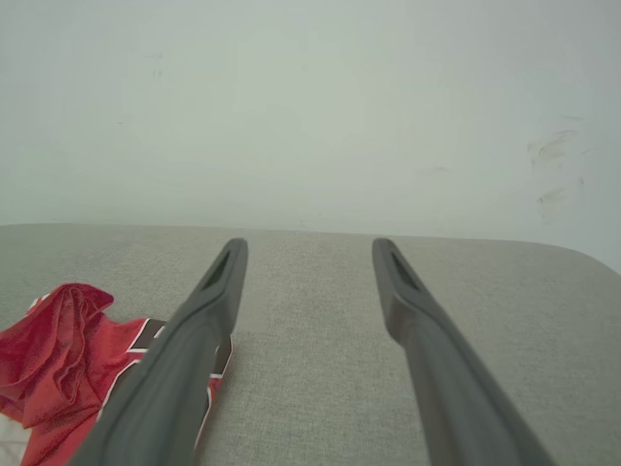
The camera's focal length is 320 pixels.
Could you estimate how far point [189, 233] is from the camera?
(1) 0.505 m
(2) 0.281 m
(1)
Give me the range from the camera to the garment near [50, 349].
(1) 0.782 m
(2) 0.210 m
(3) 0.405 m
(2)
Let me know the depth of point [66, 361].
(1) 0.210 m
(2) 0.112 m
(1)
Find the distance between the garment near [50, 349] and point [270, 221].
(1) 0.315 m
(2) 0.500 m
(2)
How far is point [616, 20] from me, looking through this camera?
(1) 0.226 m
(2) 0.463 m
(2)
